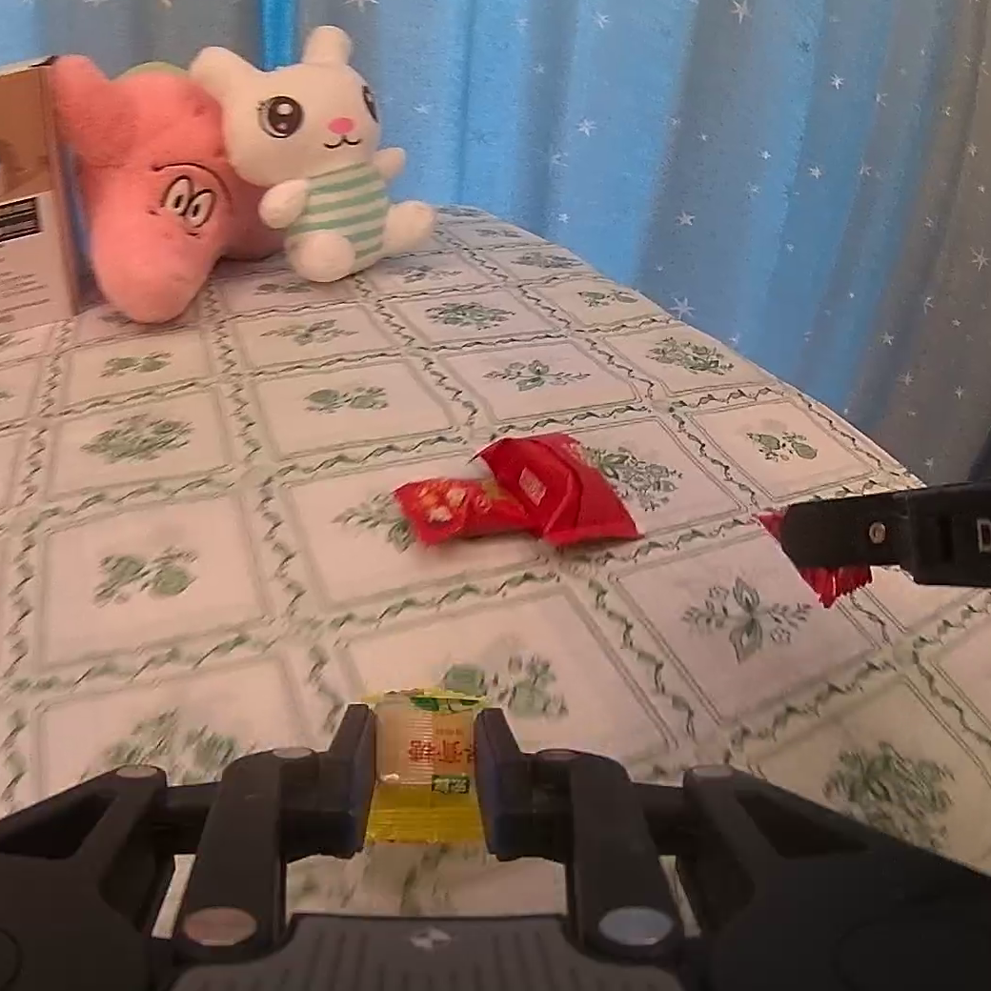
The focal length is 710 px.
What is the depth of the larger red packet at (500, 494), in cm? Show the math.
Physical size ≈ 8.3 cm
Edges: (396, 502), (612, 486)
Size in pixels = √((612 - 396)² + (502 - 486)²) = 217 px
Distance from the camera = focal length · physical size / size in pixels = 710 · 8.3 / 217 = 27.2 cm
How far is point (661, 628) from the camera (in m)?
0.23
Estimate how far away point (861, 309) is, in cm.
84.5
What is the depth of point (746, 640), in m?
0.23
